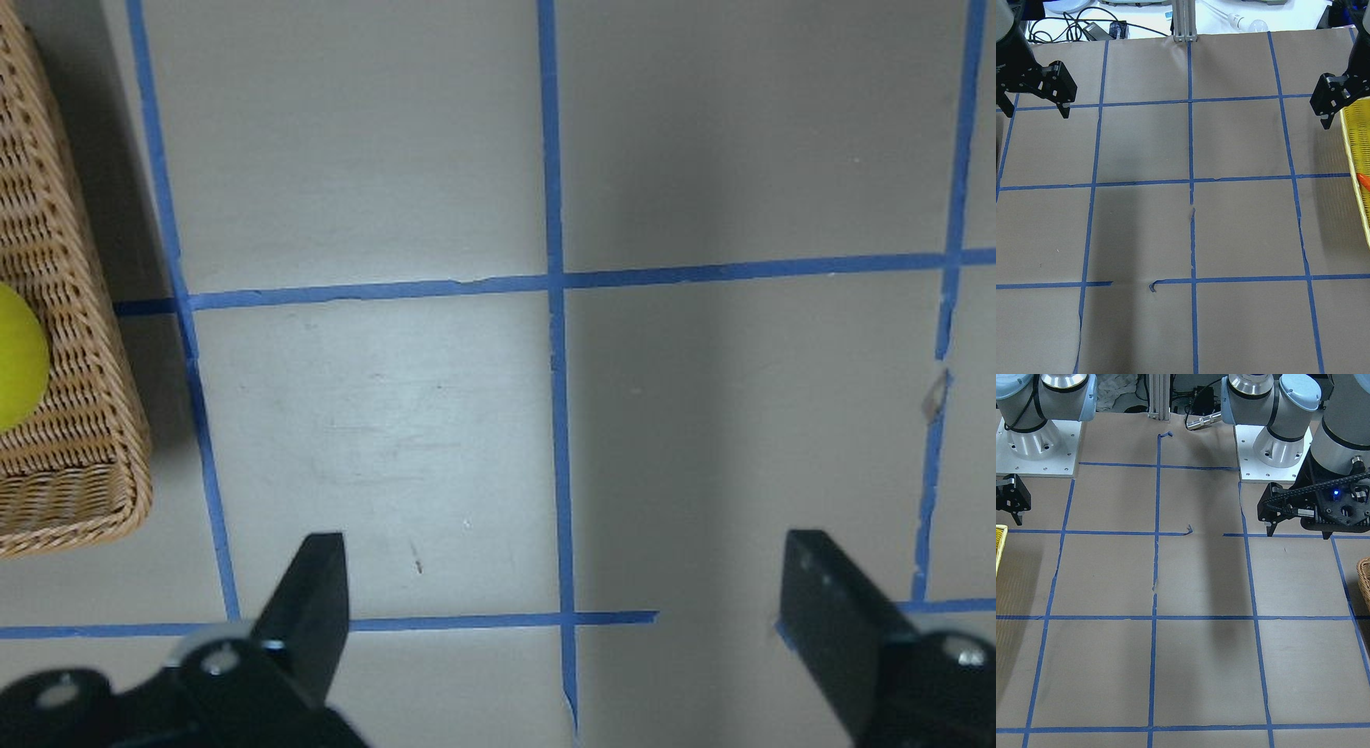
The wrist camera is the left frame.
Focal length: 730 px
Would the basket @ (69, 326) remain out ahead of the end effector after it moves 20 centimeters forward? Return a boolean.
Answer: true
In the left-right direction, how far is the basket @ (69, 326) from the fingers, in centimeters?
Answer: left 29.2 centimeters
